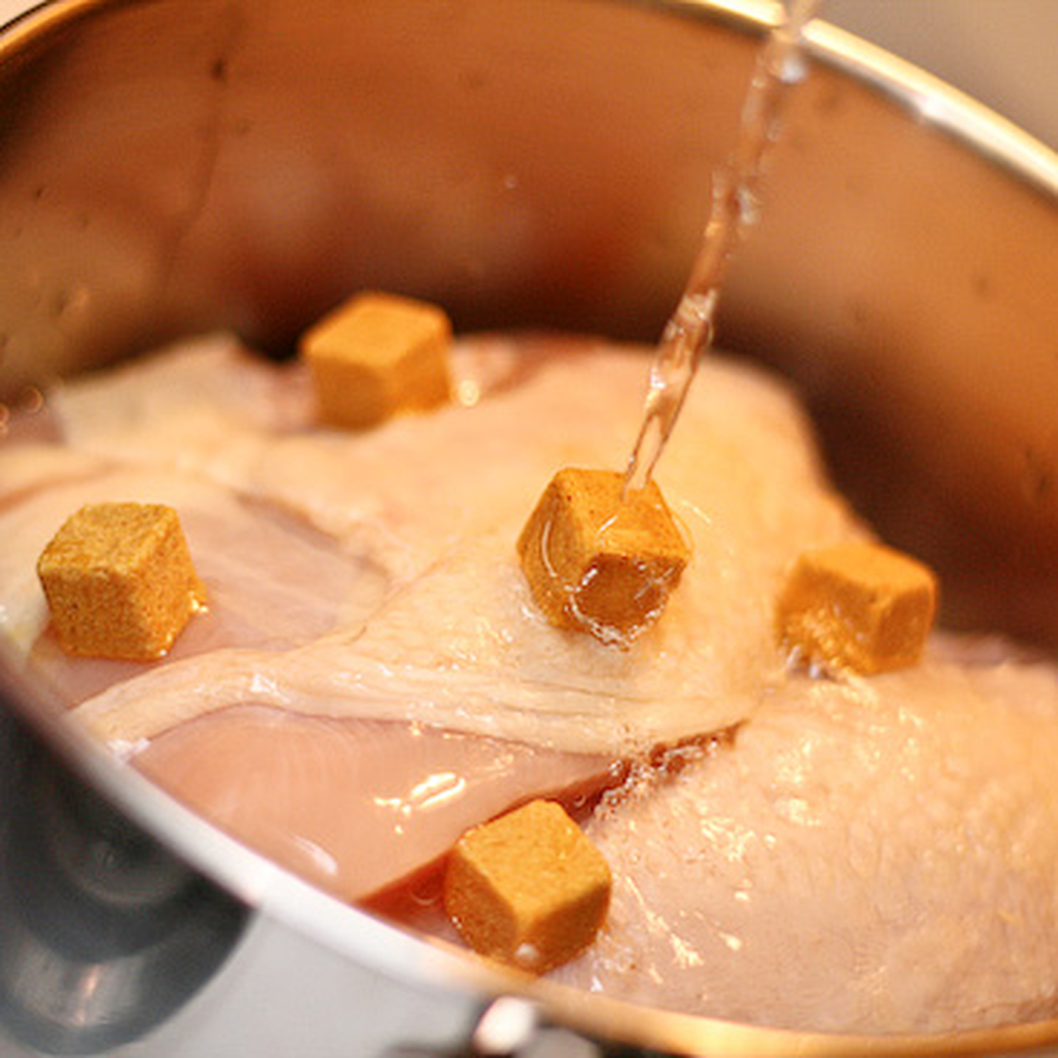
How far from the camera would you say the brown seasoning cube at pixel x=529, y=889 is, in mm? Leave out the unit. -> 324
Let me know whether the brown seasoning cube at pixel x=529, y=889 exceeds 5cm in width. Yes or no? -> No.
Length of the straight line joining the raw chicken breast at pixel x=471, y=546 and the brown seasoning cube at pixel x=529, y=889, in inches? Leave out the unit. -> 2.8
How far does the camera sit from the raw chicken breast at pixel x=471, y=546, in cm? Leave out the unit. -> 37.6
